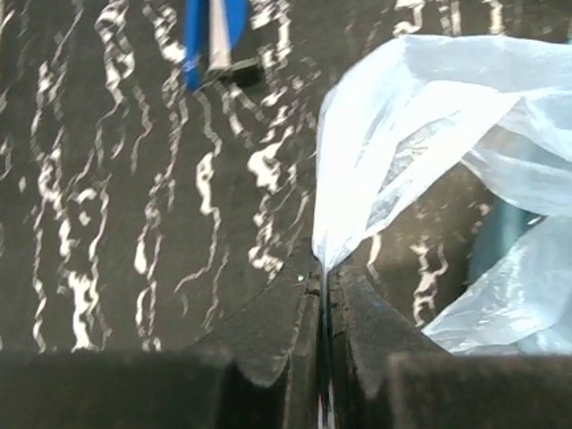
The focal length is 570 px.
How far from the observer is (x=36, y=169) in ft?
1.74

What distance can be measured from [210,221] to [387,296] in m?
0.16

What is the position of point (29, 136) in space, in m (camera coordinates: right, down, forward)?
(-0.233, -0.072, 0.537)

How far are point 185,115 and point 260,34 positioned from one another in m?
0.10

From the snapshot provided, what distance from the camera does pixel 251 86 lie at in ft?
1.67

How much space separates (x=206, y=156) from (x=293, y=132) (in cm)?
7.9

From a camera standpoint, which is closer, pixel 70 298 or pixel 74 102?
pixel 70 298

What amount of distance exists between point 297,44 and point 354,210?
1.346 ft

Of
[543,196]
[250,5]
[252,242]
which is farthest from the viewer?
[250,5]

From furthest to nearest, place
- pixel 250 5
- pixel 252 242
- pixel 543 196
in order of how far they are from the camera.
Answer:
pixel 250 5, pixel 252 242, pixel 543 196

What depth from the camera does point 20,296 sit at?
51.0 centimetres

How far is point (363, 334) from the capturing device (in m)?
0.09

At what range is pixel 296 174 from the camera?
489mm

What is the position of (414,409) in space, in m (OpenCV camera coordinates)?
(0.008, 0.011, 0.033)

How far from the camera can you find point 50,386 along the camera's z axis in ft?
0.11

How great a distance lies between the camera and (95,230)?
0.51 meters

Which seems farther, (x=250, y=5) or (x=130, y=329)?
(x=250, y=5)

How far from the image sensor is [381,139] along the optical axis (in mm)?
139

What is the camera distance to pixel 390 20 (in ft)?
1.64

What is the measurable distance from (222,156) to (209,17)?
12.5cm

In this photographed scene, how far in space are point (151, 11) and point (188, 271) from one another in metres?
0.25

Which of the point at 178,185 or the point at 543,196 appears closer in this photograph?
the point at 543,196

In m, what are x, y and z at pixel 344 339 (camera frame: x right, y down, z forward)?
(0.009, 0.019, 0.086)
